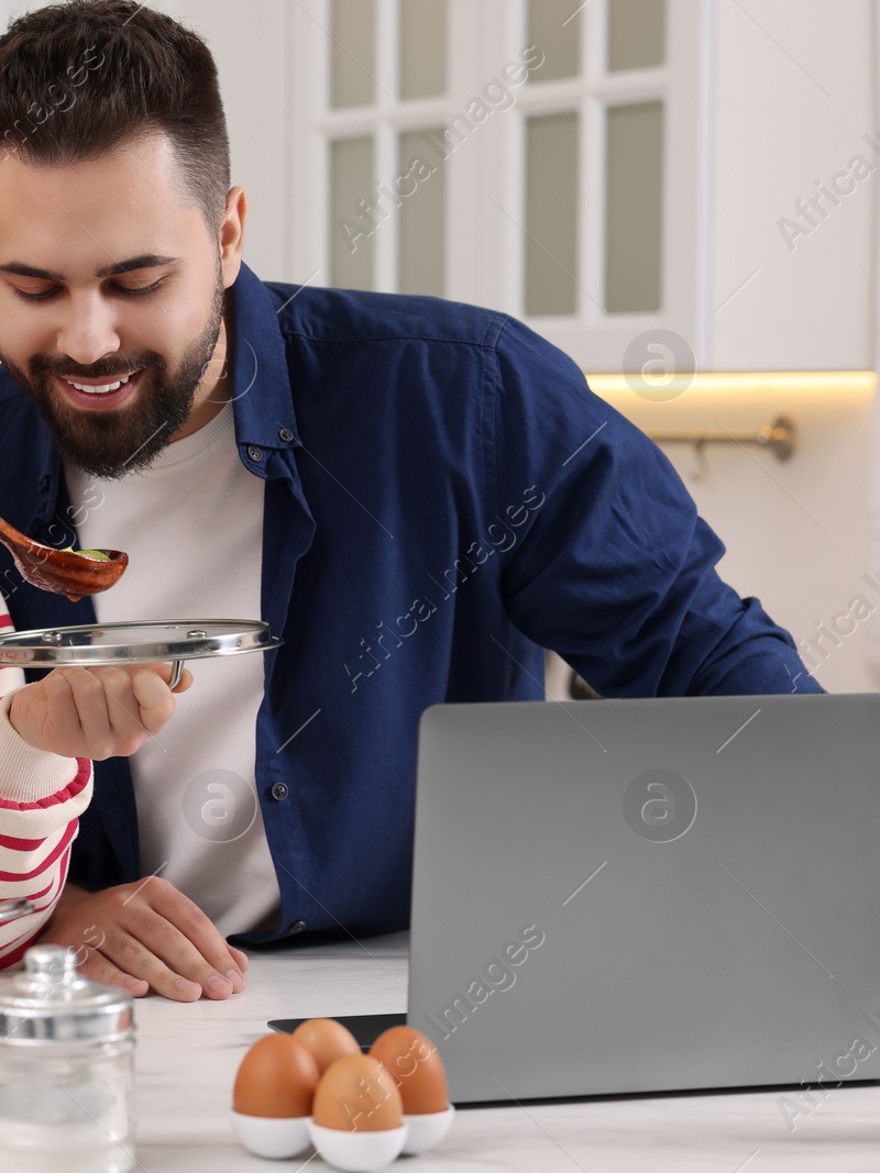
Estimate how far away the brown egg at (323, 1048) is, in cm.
202.4
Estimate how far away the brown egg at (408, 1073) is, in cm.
200.3
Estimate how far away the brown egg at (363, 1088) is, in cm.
198.0
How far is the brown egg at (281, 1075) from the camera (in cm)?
200.2
